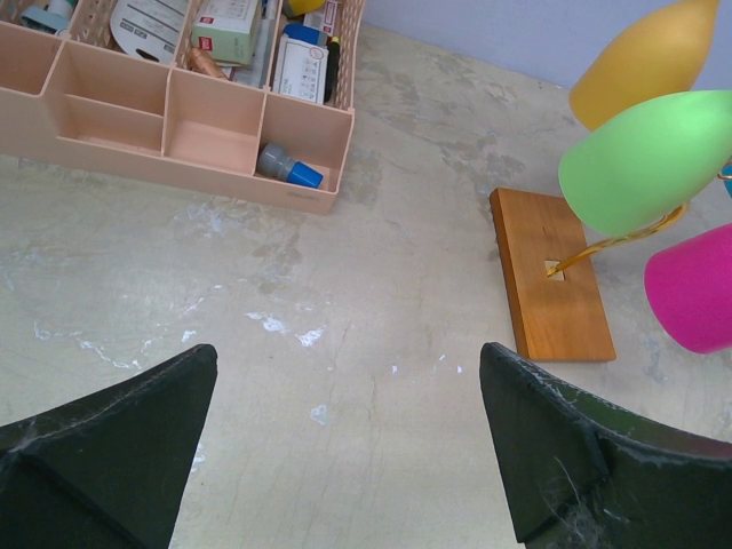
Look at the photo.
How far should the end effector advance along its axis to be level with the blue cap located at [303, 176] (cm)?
Roughly 29.8 cm.

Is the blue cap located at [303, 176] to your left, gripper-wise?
Yes.

